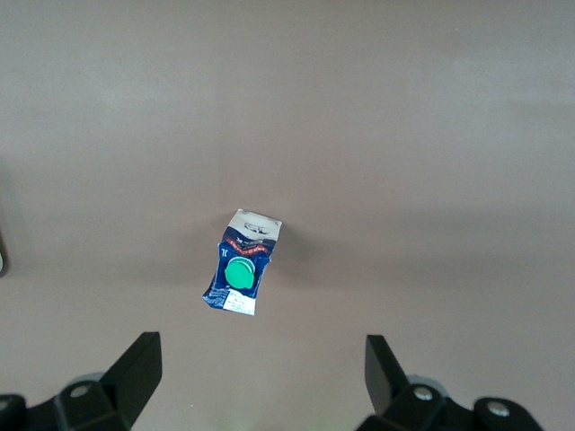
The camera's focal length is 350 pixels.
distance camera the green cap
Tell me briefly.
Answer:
Depth: 38.2 centimetres.
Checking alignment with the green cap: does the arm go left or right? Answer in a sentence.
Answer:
I'd say left.
